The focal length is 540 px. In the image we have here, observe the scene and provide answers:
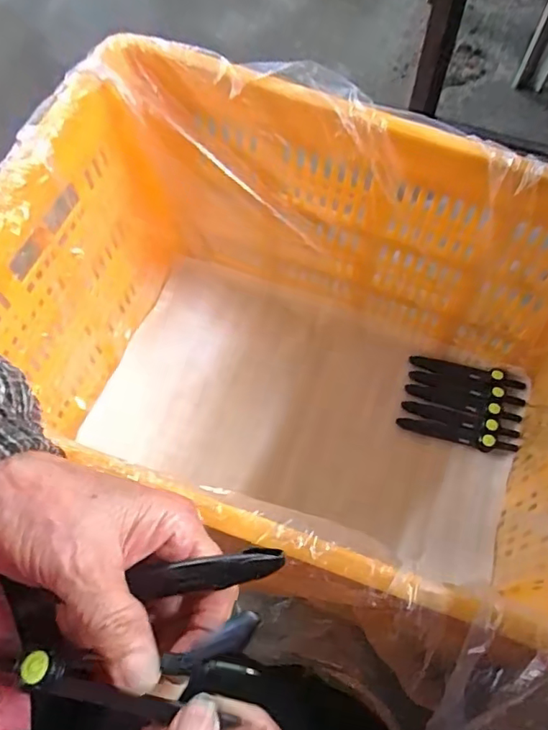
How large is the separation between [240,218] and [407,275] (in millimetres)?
175

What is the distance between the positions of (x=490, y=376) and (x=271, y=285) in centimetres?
27.6

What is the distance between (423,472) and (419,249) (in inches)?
8.97

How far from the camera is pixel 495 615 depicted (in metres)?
0.262

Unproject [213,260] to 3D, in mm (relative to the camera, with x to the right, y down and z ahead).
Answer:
(-69, -117, 663)

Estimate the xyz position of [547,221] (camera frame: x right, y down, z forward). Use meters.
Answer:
(0.224, -0.115, 0.452)

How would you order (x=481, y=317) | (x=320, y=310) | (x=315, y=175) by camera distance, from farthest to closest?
(x=320, y=310) → (x=481, y=317) → (x=315, y=175)

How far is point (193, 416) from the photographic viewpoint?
0.601 meters

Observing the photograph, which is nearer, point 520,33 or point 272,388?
point 272,388

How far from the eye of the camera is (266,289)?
65.8 centimetres

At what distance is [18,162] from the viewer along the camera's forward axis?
0.418m

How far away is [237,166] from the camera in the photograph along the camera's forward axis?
53.4 cm

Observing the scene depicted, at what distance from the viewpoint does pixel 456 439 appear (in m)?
0.582

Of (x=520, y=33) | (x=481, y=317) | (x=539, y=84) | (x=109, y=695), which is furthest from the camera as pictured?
(x=520, y=33)

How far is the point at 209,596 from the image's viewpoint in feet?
0.744

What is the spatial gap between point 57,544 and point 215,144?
408mm

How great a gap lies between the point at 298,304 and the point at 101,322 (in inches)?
8.86

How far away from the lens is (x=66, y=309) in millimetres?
504

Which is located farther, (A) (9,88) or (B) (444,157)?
(A) (9,88)

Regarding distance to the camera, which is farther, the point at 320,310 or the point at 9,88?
the point at 9,88

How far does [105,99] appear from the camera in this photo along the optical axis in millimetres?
471

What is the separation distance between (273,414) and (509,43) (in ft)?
4.356

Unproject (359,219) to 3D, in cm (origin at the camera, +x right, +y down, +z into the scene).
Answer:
(8.2, -13.3, 53.1)
